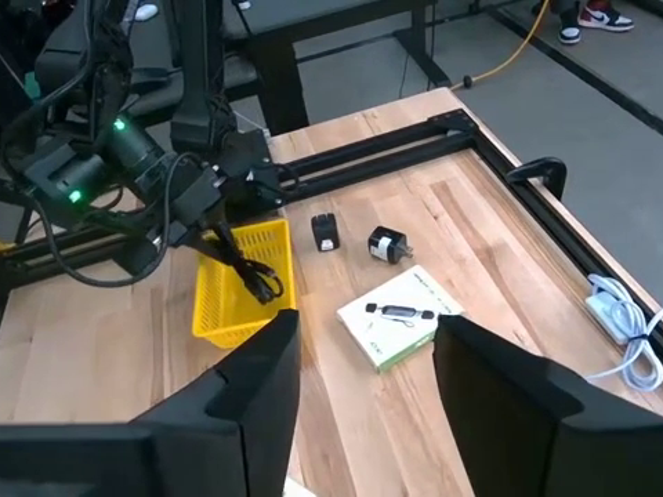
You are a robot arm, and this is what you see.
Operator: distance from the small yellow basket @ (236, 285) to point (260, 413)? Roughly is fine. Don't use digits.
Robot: Five hundred twenty-eight millimetres.
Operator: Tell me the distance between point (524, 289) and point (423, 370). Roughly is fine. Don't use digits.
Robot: One hundred fifty-six millimetres.
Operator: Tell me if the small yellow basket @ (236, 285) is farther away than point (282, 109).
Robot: No.
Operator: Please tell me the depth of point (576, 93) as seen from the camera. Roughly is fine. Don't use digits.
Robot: Two thousand two hundred four millimetres.
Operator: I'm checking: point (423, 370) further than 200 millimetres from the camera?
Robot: Yes.
